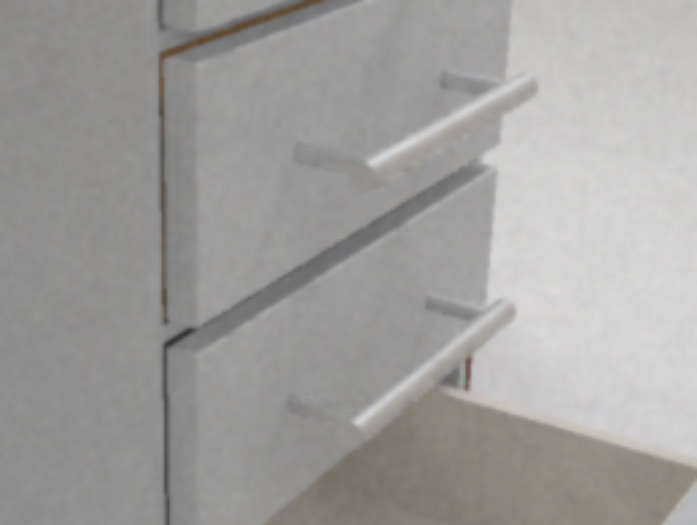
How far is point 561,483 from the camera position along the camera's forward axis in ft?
2.345

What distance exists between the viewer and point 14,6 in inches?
19.21

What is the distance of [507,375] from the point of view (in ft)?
3.032

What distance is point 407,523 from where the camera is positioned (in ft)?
2.470

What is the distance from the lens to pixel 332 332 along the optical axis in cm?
58.8

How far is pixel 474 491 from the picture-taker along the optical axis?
741 millimetres

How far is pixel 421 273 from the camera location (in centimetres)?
64.6
